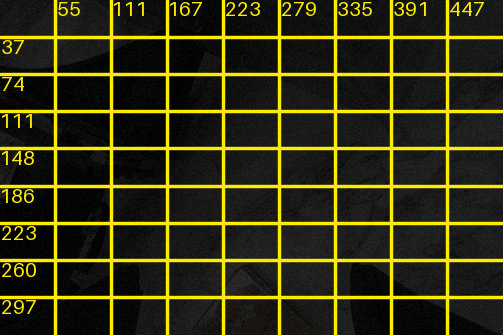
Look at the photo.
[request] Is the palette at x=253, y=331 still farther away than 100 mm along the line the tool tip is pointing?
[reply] No.
